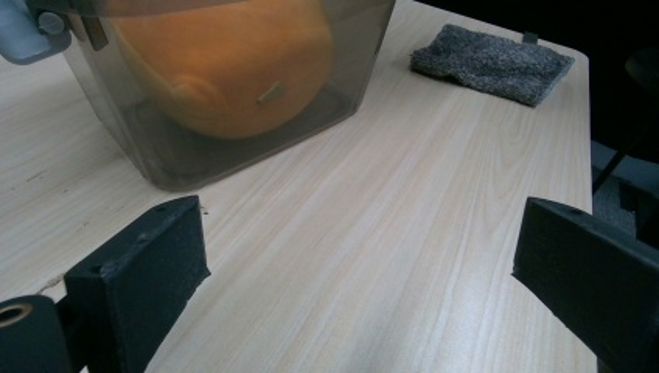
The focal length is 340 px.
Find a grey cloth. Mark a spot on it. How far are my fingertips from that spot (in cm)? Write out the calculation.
Where the fingertips would meet: at (358, 209), depth ≈ 11.4 cm
Grey cloth: at (491, 62), depth ≈ 37.3 cm
Forward = object depth − fingertip depth = 37.3 − 11.4 = 25.9 cm
Right of the fingertips ≈ 17.1 cm
Down from the fingertips ≈ -14.5 cm
Distance = √(forward² + right² + down²) = √(25.9² + 17.1² + (-14.5)²) = 34.3 cm
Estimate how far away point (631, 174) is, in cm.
129.0
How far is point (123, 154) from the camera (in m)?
0.245
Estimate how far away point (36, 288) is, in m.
0.173
